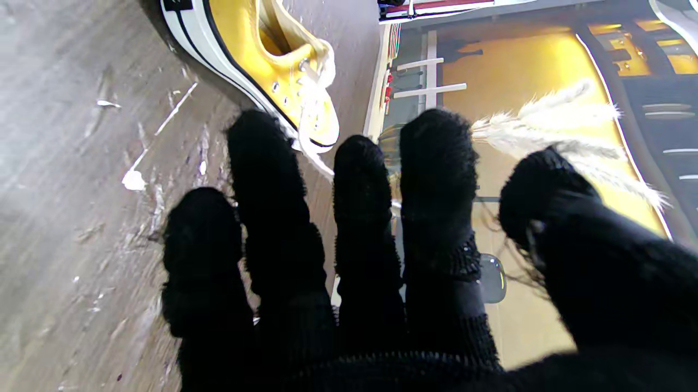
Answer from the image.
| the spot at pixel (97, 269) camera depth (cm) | 15 |
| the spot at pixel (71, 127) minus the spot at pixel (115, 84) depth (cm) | -2 |
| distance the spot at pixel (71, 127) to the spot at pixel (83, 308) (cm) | 9 |
